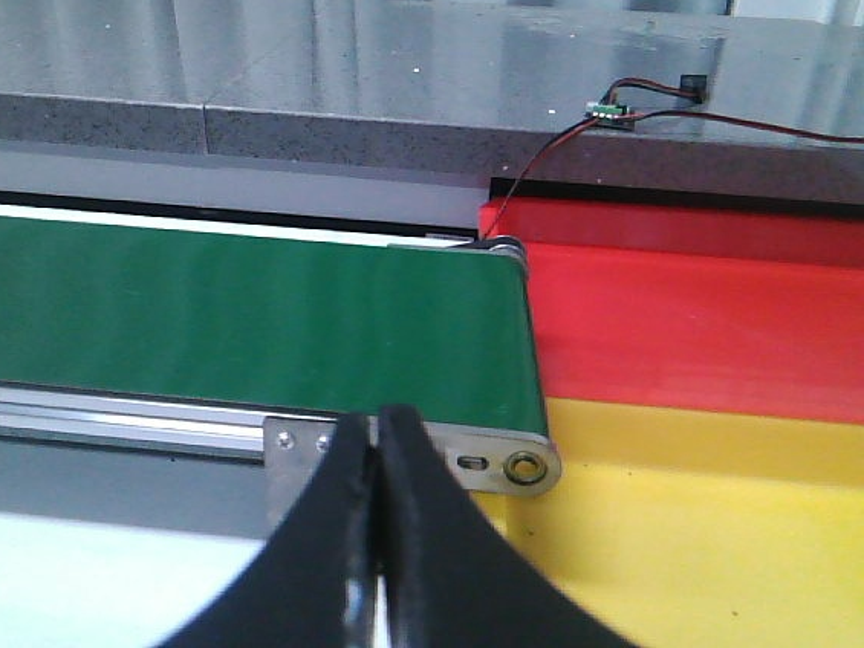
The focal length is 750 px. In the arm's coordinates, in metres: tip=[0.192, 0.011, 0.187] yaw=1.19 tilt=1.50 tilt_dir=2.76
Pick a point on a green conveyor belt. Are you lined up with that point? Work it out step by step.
Green conveyor belt: at (277, 323)
Where the gripper would land if it went straight down: below the picture
Error right in the picture ~ -0.048 m
Error up in the picture ~ 0.214 m
Picture right, in the arm's axes = (cos(yaw), sin(yaw)) = (cos(1.19), sin(1.19)) = (0.372, 0.928)
Picture up, in the arm's axes = (-sin(yaw), cos(yaw)) = (-0.928, 0.372)
Move = error right * picture right + error up * picture up = -0.048 * (0.372, 0.928) + 0.214 * (-0.928, 0.372) = (-0.216, 0.035) m
Goal = tip + move = (0.192, 0.011) + (-0.216, 0.035) = (-0.024, 0.046) m
Distance to move = sqrt((-0.216)**2 + 0.035**2) = 0.219 m
Lined up (within 0.02 m)? 0.219 >= 0.02, so no
